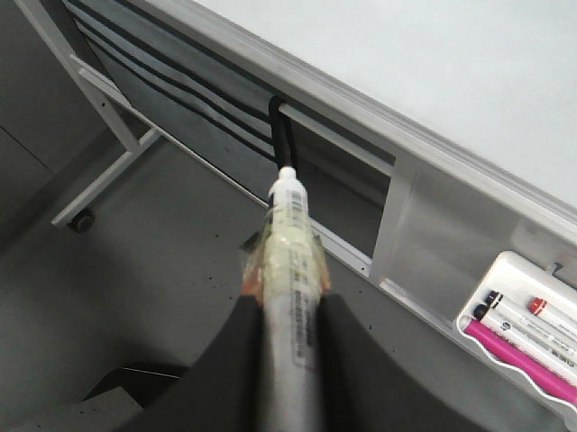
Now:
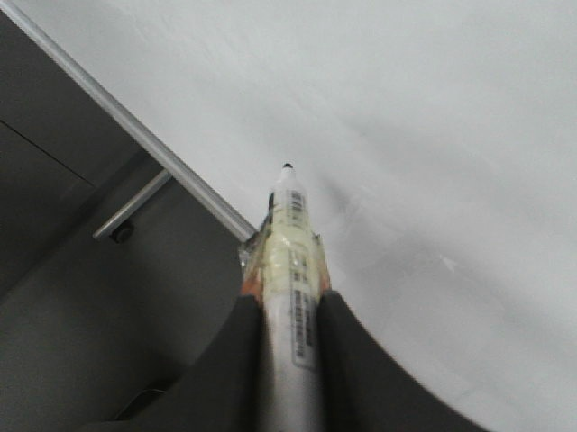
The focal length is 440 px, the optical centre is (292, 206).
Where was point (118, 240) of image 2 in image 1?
[78, 230]
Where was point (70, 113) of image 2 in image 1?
[30, 82]
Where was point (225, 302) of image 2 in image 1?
[193, 283]
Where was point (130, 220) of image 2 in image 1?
[90, 209]
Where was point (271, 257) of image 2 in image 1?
moved
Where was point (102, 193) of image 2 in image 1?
[60, 180]
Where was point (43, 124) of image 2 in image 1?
[2, 91]
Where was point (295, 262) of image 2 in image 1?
moved
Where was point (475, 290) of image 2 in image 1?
out of view
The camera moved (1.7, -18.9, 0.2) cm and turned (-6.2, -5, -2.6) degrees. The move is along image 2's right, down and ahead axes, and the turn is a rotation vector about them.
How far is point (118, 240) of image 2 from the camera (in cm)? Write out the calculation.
In image 1: (78, 230)
Lens distortion: small
Corrected for the turn = (78, 230) rotated by (6.2, 5, 2.6) degrees = (124, 174)
Parallax in y = 174 - 240 = -66 px
Pixels from centre = 174 - 206 = -32 px
Depth = (focal length * move down - pixels from centre * move ahead) / parallax = (440 * (-18.9) - (-32) * 0.2) / (-66) = (-8316 - (-6.4)) / (-66) = -8309.6 / (-66) = 125.9 cm
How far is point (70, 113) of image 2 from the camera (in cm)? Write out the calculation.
In image 1: (30, 82)
Lens distortion: small
Corrected for the turn = (30, 82) rotated by (6.2, 5, 2.6) degrees = (78, 25)
Parallax in y = 25 - 113 = -88 px
Pixels from centre = 25 - 206 = -181 px
Depth = (focal length * move down - pixels from centre * move ahead) / parallax = (440 * (-18.9) - (-181) * 0.2) / (-88) = (-8316 - (-36.2)) / (-88) = -8279.8 / (-88) = 94.1 cm
